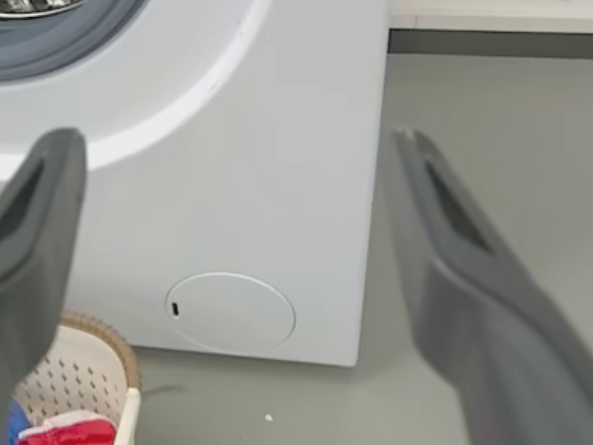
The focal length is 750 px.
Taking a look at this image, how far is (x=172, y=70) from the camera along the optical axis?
51.4cm

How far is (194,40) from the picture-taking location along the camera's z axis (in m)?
0.495

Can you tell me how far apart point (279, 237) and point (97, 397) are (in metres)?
0.200

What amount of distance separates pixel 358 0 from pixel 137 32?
155mm

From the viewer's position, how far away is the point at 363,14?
0.454 metres

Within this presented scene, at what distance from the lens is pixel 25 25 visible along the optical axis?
0.525 m

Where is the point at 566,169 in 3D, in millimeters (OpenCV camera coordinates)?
(326, -69, 953)

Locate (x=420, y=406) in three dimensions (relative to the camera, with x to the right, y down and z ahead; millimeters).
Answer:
(108, 161, 717)

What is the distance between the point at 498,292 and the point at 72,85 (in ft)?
1.621

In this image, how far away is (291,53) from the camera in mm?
479

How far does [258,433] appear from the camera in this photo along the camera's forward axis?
0.694 m

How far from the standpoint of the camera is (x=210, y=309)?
66.7 centimetres

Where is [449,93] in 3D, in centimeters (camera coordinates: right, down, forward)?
(21.3, -18.5, 106.9)

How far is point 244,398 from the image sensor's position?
2.353 ft

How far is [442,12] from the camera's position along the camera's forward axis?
1089 mm

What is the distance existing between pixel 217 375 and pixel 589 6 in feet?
2.460
